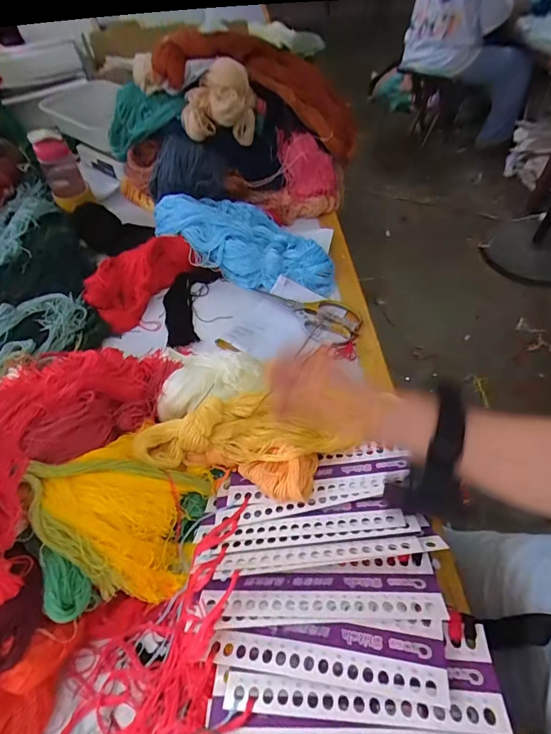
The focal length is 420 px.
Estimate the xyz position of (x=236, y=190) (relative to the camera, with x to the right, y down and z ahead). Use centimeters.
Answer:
(-9.4, -42.0, 99.4)

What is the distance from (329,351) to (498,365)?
1.141 metres

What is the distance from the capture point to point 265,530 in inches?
19.14

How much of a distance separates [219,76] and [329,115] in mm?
287

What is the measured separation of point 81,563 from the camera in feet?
1.469

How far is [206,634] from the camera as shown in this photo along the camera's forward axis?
400 millimetres

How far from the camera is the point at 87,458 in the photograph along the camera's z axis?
49.2 centimetres

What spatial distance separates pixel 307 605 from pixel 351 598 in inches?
1.73

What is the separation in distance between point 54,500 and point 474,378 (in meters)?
1.453

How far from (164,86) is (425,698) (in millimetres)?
1093

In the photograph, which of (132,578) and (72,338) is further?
(72,338)

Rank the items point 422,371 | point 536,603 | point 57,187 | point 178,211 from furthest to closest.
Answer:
point 422,371, point 57,187, point 178,211, point 536,603

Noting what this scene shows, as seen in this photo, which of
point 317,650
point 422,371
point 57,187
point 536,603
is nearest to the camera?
point 317,650

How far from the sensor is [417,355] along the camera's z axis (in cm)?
164.4

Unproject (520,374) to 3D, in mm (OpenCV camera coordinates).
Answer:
(915, 28, 1558)

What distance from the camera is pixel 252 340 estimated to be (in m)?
0.727

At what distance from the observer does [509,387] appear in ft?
5.018

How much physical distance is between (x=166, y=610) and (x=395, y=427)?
370 millimetres

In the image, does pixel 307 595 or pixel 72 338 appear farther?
pixel 72 338

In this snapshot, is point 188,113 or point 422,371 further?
point 422,371

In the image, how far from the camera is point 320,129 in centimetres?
101.9

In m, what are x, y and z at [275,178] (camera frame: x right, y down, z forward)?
(-0.001, -0.456, 1.009)

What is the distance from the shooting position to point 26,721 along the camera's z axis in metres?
0.414
